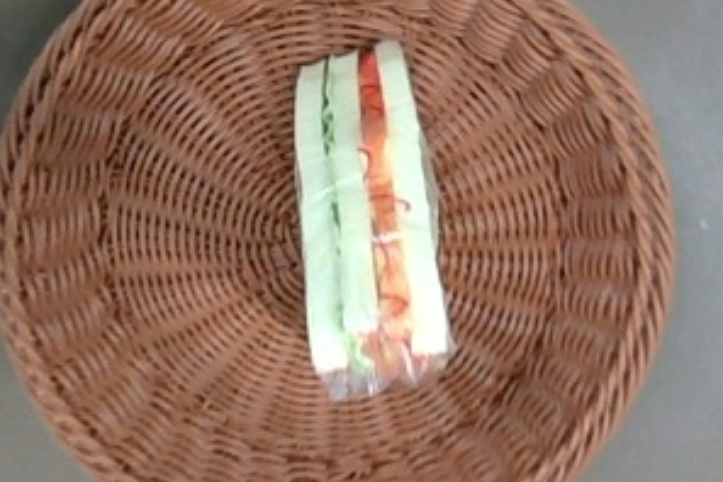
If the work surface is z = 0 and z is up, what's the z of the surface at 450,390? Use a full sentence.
Relative to the work surface, the height of the surface at 450,390 is 1.7 cm.
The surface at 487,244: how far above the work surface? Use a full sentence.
Measured up from the work surface, the surface at 487,244 is at 2.1 cm.
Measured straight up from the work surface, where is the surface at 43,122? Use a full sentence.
Relative to the work surface, the height of the surface at 43,122 is 5.2 cm.
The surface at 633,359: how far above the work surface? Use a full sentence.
Measured up from the work surface, the surface at 633,359 is at 5.8 cm.
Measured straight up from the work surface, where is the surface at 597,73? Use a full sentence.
Relative to the work surface, the height of the surface at 597,73 is 5.5 cm.
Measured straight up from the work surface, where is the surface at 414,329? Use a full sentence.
Relative to the work surface, the height of the surface at 414,329 is 12.9 cm.
